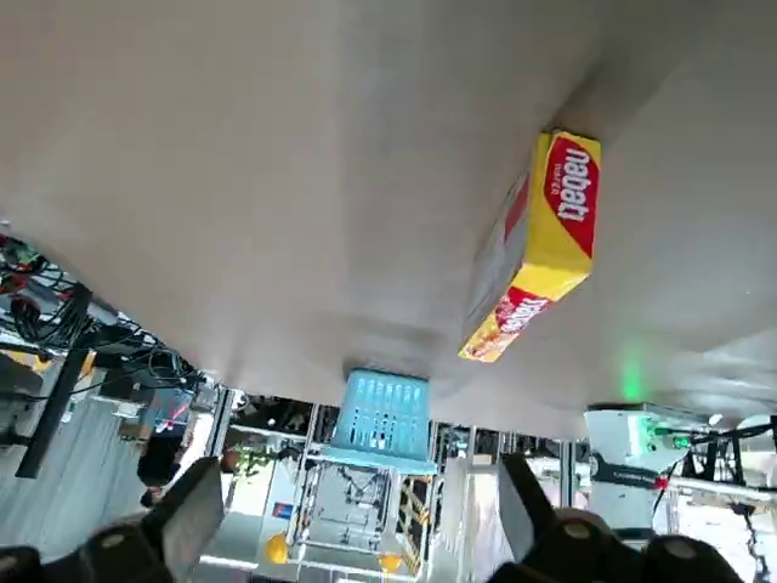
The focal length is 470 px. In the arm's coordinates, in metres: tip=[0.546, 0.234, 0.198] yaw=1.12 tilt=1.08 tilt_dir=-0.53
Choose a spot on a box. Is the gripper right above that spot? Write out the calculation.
Box: at (534, 249)
Where the gripper would land: (433, 33)
Offset right in the image ~ 0.068 m
Offset up in the image ~ -0.059 m
Image right, in the arm's axes = (cos(yaw), sin(yaw)) = (cos(1.12), sin(1.12)) = (0.436, 0.900)
Image up, in the arm's axes = (-sin(yaw), cos(yaw)) = (-0.900, 0.436)
Move = offset right * image right + offset up * image up = 0.068 * (0.436, 0.900) + (-0.059) * (-0.900, 0.436) = (0.083, 0.035) m
Goal = tip + move = (0.546, 0.234) + (0.083, 0.035) = (0.629, 0.269) m
Distance to move = sqrt(0.083**2 + 0.035**2) = 0.090 m
Lined up (within 0.02 m)? 0.090 >= 0.02, so no
